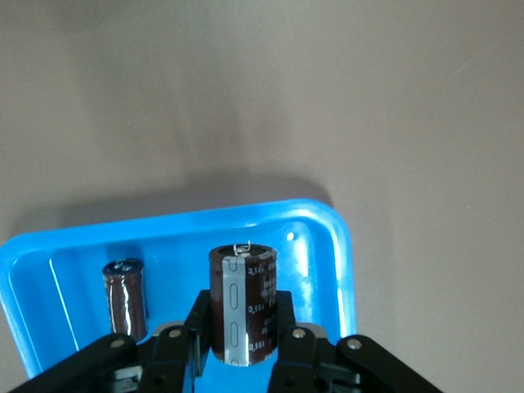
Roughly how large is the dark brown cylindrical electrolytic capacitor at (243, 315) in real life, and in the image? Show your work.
True size ≈ 5.0 cm
Edges: (243, 245), (243, 365)
Apparent size = 365 - 245 = 120 px
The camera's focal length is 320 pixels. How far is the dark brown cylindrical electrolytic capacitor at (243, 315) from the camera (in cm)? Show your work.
Depth = focal length · true size / apparent size = 320 · 5.0 / 120 = 13.3 cm
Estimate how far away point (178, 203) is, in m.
0.250
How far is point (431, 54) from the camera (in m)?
0.226
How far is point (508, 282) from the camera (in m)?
0.271
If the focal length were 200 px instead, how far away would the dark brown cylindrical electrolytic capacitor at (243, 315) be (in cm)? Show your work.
Depth = focal length · true size / apparent size = 200 · 5.0 / 120 = 8.3 cm
